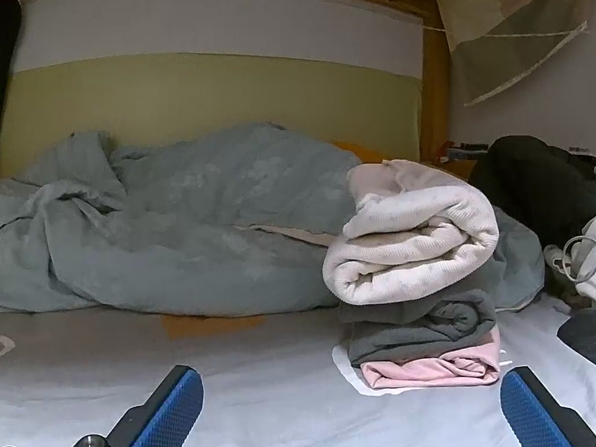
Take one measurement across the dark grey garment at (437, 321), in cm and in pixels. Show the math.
Actual size ≈ 12.9 cm
Endpoints: (352, 336), (494, 312)
Size in pixels = √((494 - 352)² + (336 - 312)²) = 144 px
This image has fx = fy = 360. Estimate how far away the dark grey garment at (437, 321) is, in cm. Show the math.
Depth = focal length × actual size / size in pixels = 360 × 12.9 / 144 = 32.2 cm
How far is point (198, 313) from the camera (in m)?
0.42
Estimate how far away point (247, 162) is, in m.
0.72
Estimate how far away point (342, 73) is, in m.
1.07
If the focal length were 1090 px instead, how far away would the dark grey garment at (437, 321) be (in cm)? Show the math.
Depth = focal length × actual size / size in pixels = 1090 × 12.9 / 144 = 97.6 cm
